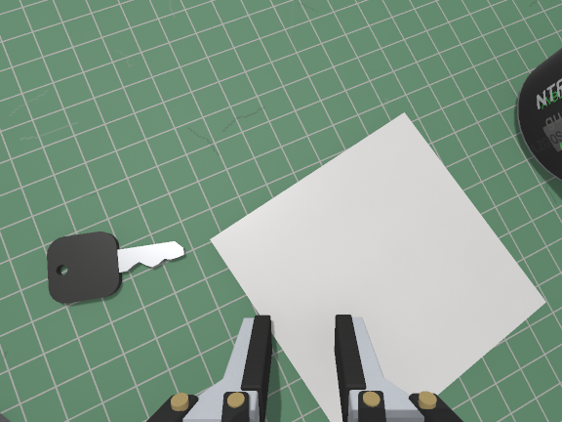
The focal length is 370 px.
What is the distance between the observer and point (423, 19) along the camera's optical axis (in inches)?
6.84

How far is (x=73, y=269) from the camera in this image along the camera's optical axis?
0.144 meters

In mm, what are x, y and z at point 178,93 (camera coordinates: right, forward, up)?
(-44, 162, 51)

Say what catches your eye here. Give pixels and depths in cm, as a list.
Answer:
- key (98, 265): 14.5 cm
- tile (380, 268): 14.9 cm

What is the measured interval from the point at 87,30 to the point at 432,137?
15.8 centimetres

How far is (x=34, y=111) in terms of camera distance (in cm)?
15.7

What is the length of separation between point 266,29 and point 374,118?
0.063 meters

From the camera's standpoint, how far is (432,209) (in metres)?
0.154

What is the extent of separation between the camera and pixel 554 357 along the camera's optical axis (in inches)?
5.87

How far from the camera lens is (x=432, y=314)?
0.481 ft

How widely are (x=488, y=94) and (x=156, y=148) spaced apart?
0.499 feet

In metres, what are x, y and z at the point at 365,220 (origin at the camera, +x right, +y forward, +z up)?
(0.035, 0.152, -0.004)

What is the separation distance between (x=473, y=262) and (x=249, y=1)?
0.501 ft

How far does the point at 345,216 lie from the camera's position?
15.2cm

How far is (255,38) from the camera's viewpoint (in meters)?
0.168
